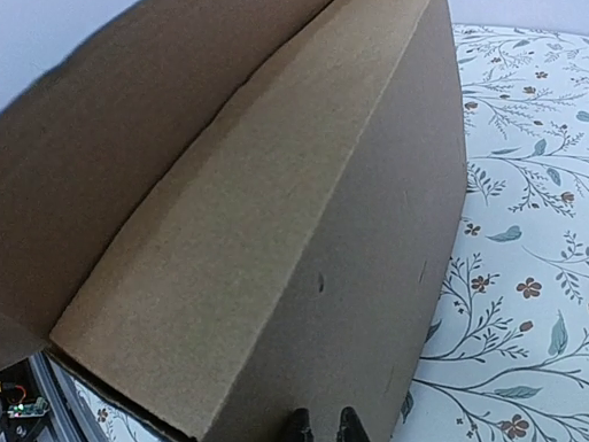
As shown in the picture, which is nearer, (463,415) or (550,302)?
(463,415)

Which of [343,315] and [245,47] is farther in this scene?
[245,47]

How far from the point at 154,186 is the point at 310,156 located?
49 millimetres

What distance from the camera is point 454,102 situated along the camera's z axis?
221 millimetres

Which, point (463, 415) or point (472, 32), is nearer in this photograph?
point (463, 415)

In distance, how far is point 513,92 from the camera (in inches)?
14.66

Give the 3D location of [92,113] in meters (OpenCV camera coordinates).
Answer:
(-0.051, -0.027, 0.088)

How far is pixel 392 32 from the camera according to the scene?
0.147 meters

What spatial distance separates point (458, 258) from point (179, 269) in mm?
233

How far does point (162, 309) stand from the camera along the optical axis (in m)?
0.084

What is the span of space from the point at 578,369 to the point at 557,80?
1.097 feet

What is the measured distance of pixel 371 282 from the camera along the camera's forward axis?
0.124 meters

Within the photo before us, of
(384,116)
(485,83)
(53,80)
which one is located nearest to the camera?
(53,80)

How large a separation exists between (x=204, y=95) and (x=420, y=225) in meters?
0.110

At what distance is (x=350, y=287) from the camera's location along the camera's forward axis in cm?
11.0

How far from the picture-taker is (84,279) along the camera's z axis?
97 millimetres

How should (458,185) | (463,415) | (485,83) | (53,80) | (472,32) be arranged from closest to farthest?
(53,80) < (463,415) < (458,185) < (485,83) < (472,32)

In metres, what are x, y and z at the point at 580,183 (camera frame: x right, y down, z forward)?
(0.236, -0.032, 0.263)

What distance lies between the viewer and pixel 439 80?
18.1 cm

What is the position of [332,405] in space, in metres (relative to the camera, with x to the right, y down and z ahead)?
(0.011, 0.055, 0.107)

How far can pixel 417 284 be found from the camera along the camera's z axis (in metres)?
0.182

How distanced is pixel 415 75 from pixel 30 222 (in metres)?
0.143

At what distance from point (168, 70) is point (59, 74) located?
0.122 ft
